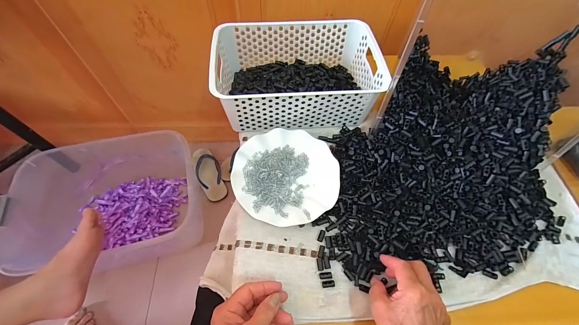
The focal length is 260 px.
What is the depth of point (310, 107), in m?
0.466
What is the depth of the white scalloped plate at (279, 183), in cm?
46.0
